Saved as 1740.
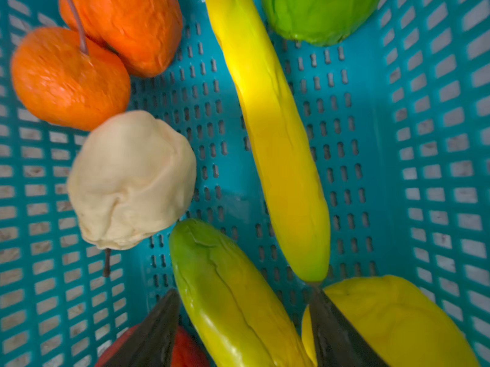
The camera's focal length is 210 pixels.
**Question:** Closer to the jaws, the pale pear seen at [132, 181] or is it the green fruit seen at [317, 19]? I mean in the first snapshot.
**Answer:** Go with the pale pear.

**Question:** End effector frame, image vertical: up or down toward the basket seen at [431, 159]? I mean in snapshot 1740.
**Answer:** Should be up.

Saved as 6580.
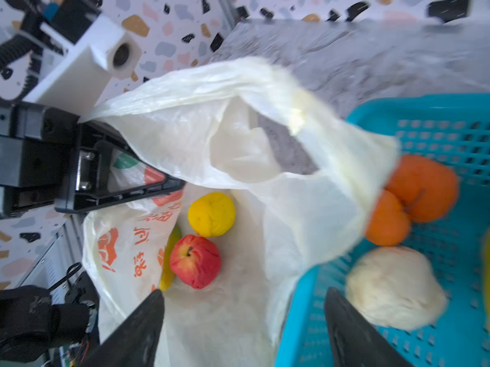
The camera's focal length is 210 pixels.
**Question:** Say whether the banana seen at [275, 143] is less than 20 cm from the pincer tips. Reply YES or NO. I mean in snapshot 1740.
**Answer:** YES

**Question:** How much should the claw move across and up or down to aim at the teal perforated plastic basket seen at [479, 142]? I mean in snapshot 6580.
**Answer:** I'd say 22.3 cm right and 3.1 cm up.

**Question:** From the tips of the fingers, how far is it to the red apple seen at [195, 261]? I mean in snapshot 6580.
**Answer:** The fingertips are 20.3 cm from the red apple seen at [195, 261].

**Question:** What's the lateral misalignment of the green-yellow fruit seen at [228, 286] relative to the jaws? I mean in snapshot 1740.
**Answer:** 0.7 cm left.

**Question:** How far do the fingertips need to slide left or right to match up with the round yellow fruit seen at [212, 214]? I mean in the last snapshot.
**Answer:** Something like 4.6 cm left.

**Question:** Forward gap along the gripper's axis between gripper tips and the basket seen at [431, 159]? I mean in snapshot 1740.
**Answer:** 3.1 cm along the approach axis.

